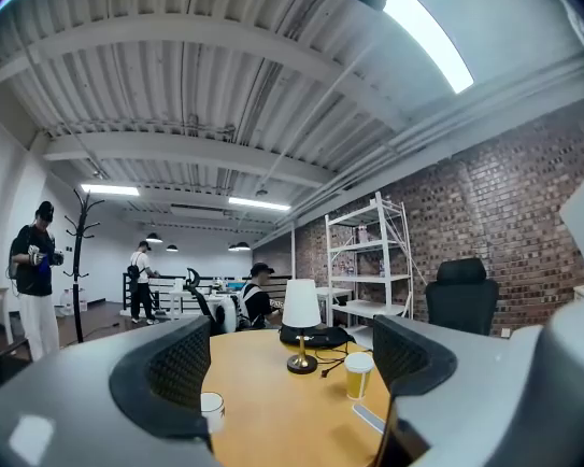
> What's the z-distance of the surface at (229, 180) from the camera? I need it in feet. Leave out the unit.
10.2
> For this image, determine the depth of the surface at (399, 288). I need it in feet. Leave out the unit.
6.0
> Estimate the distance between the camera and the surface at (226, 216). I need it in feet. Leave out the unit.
14.2
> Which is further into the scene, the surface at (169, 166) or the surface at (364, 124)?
surface at (169, 166)
